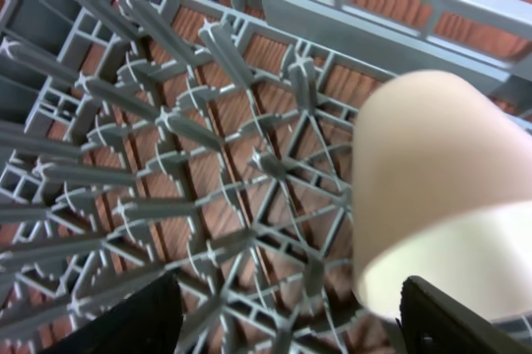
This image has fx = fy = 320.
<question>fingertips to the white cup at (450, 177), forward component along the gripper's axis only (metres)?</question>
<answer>About 0.010 metres</answer>
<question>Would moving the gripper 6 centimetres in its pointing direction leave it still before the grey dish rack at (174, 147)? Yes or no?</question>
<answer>Yes</answer>
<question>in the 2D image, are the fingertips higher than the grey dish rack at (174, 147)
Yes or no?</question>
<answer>No</answer>
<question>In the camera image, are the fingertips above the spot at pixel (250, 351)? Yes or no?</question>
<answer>Yes</answer>
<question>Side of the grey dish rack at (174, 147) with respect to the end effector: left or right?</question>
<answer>Left</answer>
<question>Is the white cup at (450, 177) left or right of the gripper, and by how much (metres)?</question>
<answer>0.045 metres right</answer>
